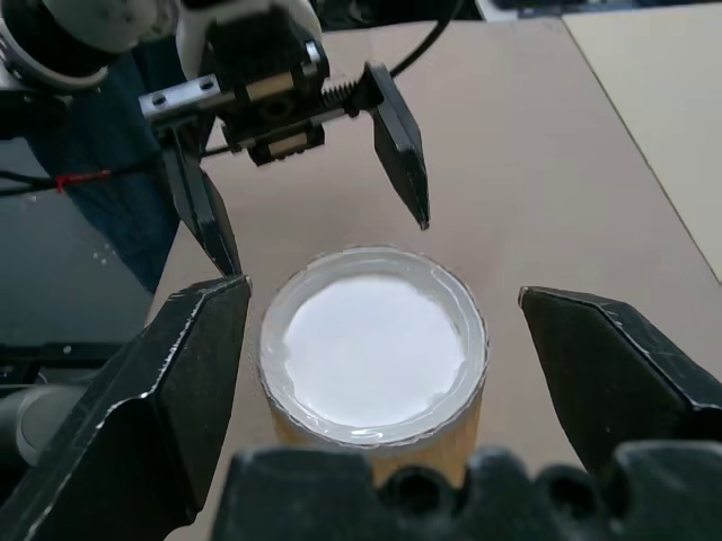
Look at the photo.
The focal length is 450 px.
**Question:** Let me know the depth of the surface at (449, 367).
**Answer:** 13.5 cm

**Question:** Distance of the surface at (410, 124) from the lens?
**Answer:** 17.8 cm

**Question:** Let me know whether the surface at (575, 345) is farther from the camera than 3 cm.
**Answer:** yes

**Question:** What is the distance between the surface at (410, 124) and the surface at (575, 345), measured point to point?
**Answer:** 12.3 cm

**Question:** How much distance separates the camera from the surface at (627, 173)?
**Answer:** 36.4 cm

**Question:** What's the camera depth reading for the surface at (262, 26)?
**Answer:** 16.8 cm

